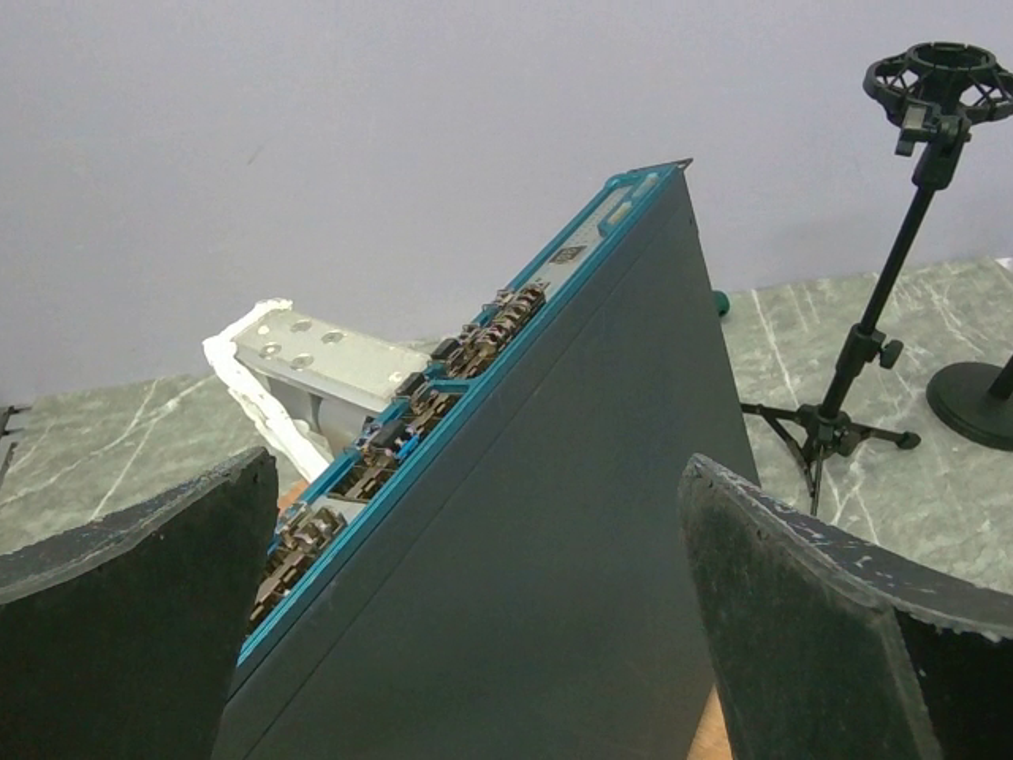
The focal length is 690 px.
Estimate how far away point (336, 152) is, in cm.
58.9
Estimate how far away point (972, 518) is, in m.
0.560
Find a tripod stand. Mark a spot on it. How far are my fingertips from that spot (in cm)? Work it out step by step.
Where the fingertips would meet: pixel (476, 464), depth ≈ 14.9 cm
Tripod stand: pixel (918, 83), depth ≈ 43.3 cm
Forward = object depth - fingertip depth = 43.3 - 14.9 = 28.4 cm
Right of the fingertips ≈ 27.2 cm
Down from the fingertips ≈ -21.1 cm
Straight-line distance = sqrt(forward^2 + right^2 + down^2) = sqrt(28.4^2 + 27.2^2 + (-21.1)^2) = 44.6 cm
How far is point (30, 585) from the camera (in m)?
0.074
